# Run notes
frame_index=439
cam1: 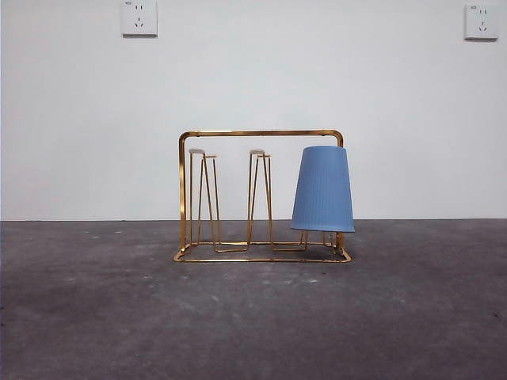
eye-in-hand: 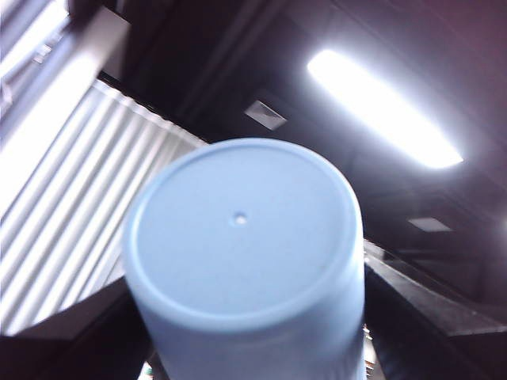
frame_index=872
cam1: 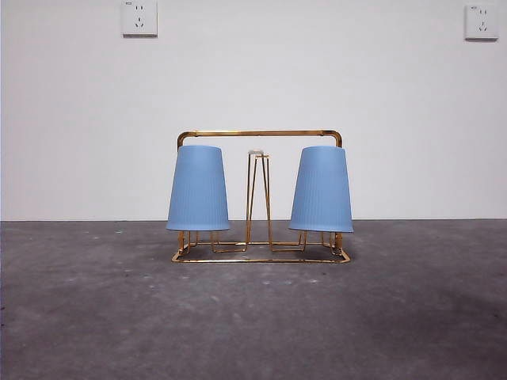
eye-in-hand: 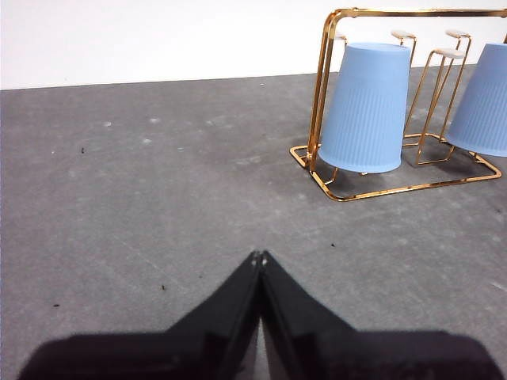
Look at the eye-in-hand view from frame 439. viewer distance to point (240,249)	3.2 inches
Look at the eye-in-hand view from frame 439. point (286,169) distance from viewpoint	3.8 inches
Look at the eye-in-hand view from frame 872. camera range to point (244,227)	12.9 inches
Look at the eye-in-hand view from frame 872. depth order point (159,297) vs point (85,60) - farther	Point (85,60)
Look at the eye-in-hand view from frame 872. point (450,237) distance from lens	13.0 inches
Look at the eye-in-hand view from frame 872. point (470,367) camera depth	2.1 inches
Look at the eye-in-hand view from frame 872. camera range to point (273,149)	18.3 inches
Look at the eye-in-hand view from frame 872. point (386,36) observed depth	32.4 inches
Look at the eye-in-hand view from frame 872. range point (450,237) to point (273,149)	9.0 inches
